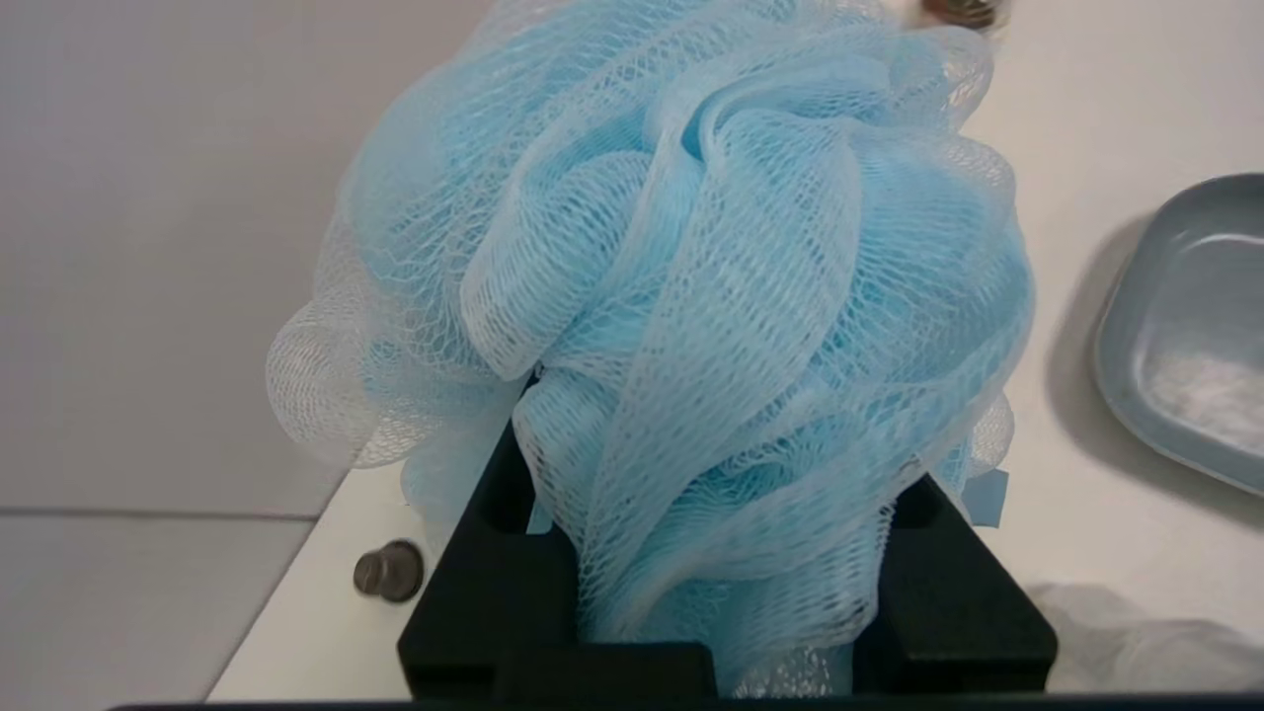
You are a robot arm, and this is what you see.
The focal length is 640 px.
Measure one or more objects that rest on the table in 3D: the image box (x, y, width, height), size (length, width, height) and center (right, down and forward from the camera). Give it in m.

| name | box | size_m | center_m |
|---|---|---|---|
| small brown metal knob | [354, 539, 72, 64] | [0.031, 0.023, 0.031] | [-0.135, 0.122, 0.359] |

